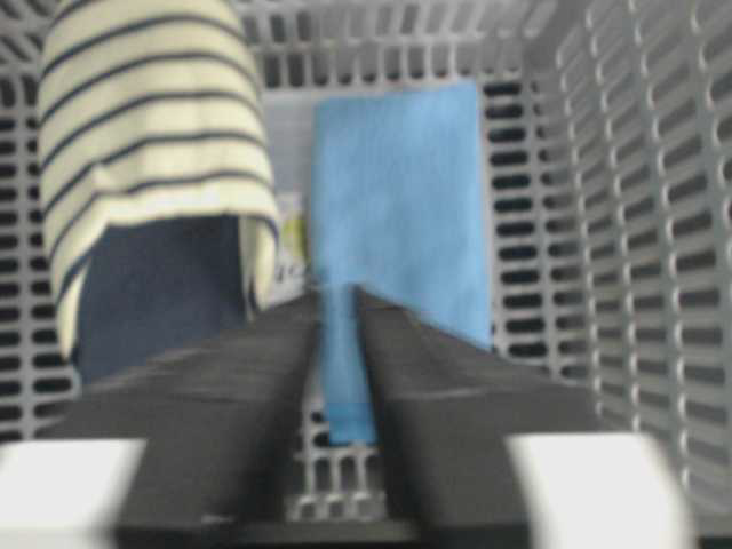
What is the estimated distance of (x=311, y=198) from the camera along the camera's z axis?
13.70 inches

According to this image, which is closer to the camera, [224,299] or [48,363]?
[224,299]

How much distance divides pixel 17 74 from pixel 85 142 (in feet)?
0.588

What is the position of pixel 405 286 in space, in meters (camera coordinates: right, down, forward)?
(0.024, 0.008, 0.330)

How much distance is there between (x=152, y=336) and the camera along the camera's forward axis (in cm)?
32.7

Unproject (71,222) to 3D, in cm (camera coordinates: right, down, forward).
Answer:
(-12.0, -2.0, 30.9)

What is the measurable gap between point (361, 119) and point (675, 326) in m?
0.171

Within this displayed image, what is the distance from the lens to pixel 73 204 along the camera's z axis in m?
0.311

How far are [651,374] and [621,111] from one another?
13.0 centimetres

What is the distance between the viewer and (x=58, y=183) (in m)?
0.320

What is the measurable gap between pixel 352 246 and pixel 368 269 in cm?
1.3

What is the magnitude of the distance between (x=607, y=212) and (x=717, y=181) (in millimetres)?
89

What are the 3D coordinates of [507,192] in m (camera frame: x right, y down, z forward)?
(0.092, -0.046, 0.434)

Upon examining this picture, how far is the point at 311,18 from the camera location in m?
0.410

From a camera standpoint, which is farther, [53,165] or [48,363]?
[48,363]

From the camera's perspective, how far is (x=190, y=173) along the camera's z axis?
0.996 ft

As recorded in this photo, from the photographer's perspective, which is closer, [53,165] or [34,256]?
[53,165]

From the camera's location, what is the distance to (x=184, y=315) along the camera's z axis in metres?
0.329

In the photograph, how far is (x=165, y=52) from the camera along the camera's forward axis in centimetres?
32.2

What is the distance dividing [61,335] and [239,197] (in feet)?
0.344

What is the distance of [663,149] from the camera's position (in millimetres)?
330
